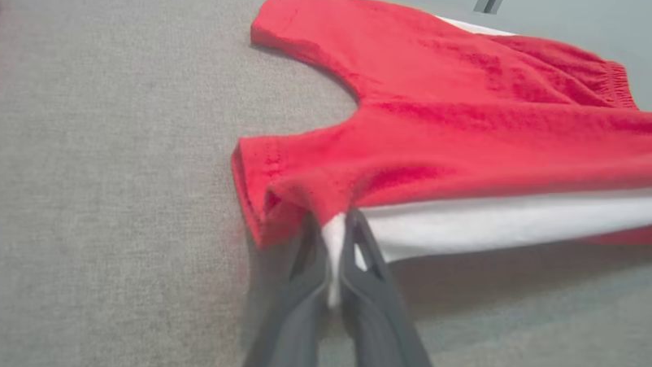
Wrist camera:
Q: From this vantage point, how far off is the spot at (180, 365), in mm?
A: 145 mm.
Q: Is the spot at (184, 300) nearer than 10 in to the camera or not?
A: yes
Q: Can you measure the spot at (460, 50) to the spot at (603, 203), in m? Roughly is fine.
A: My estimate is 0.20 m.
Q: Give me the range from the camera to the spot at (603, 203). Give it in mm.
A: That's 162 mm.
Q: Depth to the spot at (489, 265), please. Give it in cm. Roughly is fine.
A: The camera is 21 cm from the spot at (489, 265).
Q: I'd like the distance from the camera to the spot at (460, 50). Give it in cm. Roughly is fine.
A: Roughly 32 cm.
